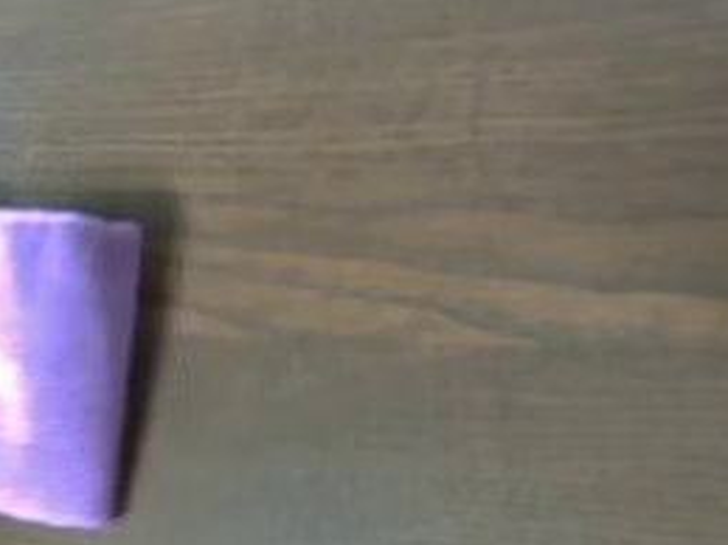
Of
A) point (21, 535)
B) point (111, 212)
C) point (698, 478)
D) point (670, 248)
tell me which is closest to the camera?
point (698, 478)

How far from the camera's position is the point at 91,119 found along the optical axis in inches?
16.21

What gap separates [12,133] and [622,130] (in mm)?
271

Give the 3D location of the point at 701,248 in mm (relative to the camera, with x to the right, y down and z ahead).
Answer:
(108, -7, 312)

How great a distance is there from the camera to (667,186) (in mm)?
323

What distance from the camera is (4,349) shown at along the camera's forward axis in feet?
1.05

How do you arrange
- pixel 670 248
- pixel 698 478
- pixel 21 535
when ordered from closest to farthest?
pixel 698 478 < pixel 670 248 < pixel 21 535

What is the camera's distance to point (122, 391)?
344mm

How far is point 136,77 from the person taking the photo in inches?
16.26

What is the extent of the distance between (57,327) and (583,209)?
0.19 meters

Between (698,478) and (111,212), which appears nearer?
(698,478)

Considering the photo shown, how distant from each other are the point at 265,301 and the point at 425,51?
0.386 ft

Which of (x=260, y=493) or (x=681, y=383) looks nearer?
(x=681, y=383)

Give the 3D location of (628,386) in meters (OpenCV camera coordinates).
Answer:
(0.083, 0.037, 0.301)

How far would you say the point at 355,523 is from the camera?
30.8 cm

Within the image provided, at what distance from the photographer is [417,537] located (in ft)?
0.98

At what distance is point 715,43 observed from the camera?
1.111ft

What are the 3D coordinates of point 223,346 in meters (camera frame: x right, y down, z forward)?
(-0.055, 0.029, 0.348)

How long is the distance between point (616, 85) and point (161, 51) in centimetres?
19.7

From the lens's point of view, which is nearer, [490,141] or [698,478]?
[698,478]

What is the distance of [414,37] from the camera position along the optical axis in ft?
1.24

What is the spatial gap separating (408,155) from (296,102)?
2.26 inches

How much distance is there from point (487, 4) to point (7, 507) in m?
0.27
